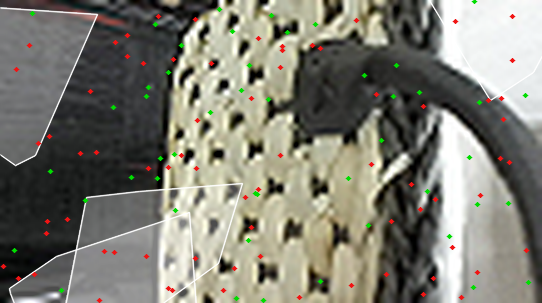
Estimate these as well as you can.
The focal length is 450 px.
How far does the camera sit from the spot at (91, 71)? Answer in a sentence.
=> From the lens, the spot at (91, 71) is about 90.5 centimetres away.
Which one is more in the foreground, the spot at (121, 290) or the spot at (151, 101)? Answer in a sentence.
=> In this photo, of the spot at (121, 290) and the spot at (151, 101), the one closer to the camera is the spot at (121, 290).
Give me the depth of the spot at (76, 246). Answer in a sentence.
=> The camera sees the spot at (76, 246) at a depth of 80.7 centimetres.
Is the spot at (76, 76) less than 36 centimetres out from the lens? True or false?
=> False
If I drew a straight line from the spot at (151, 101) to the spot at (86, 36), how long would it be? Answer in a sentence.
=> In the real scene, the spot at (151, 101) and the spot at (86, 36) are separated by 17.4 centimetres, point to point.
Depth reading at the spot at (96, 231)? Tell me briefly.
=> The depth of the spot at (96, 231) is 83.2 centimetres.
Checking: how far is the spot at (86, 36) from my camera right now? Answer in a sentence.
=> Relative to the camera, the spot at (86, 36) sits at a depth of 91.1 centimetres.
